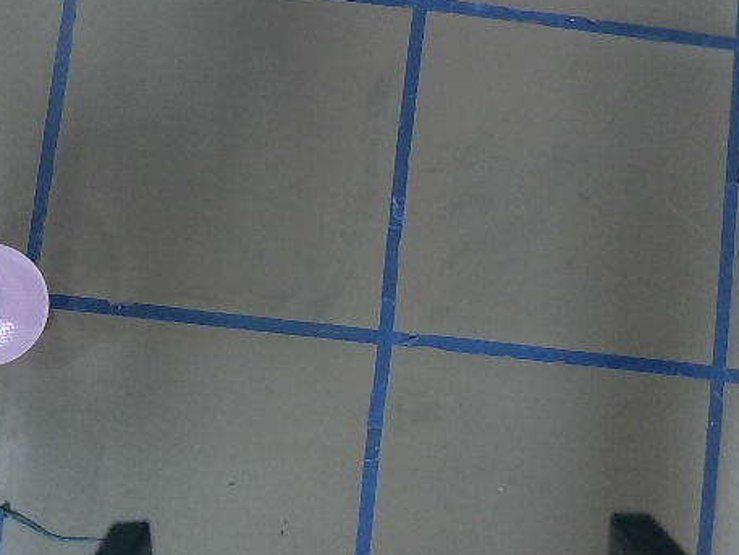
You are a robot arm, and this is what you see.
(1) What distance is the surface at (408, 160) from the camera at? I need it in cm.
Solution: ~53.5 cm.
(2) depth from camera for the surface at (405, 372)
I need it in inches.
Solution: ~20.8 in.
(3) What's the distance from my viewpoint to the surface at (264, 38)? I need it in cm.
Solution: ~52.7 cm.
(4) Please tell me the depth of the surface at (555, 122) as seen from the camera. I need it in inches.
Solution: ~21.6 in.
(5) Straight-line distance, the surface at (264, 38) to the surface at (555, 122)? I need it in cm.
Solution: ~21.6 cm.
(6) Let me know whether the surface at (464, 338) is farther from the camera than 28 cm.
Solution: Yes.
